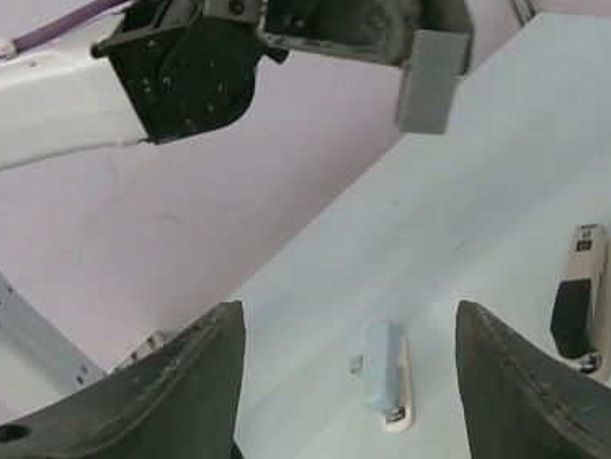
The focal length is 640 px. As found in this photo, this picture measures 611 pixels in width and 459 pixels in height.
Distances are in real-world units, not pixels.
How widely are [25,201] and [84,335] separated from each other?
19.7cm

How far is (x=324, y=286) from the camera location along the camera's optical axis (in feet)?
2.54

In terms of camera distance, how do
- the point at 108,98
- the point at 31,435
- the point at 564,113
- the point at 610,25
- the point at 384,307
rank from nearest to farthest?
the point at 31,435 < the point at 108,98 < the point at 384,307 < the point at 564,113 < the point at 610,25

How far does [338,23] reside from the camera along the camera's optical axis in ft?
0.64

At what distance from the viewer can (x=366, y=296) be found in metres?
0.72

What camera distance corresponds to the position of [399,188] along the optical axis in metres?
0.83

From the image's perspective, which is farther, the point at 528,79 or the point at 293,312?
the point at 528,79

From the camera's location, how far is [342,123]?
91.4 cm

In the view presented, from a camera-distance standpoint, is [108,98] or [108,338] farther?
[108,338]

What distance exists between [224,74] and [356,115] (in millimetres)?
628

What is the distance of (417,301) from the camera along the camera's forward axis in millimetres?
663

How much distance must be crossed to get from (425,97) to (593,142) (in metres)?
0.59

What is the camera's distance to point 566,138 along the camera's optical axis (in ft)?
2.32

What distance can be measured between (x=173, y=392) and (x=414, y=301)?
1.943 feet

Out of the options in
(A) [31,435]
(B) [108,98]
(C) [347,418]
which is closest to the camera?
(A) [31,435]

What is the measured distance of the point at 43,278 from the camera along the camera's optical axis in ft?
2.67

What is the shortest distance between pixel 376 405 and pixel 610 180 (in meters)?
0.33

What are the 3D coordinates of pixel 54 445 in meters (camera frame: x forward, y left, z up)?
(0.069, 0.026, -0.023)

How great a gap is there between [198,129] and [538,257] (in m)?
0.40

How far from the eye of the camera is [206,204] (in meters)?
0.87

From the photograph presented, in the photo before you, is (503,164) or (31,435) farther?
(503,164)

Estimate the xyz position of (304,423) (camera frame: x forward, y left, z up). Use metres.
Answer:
(0.636, 0.000, -0.194)

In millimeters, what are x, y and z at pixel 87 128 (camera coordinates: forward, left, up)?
(339, 112, 52)
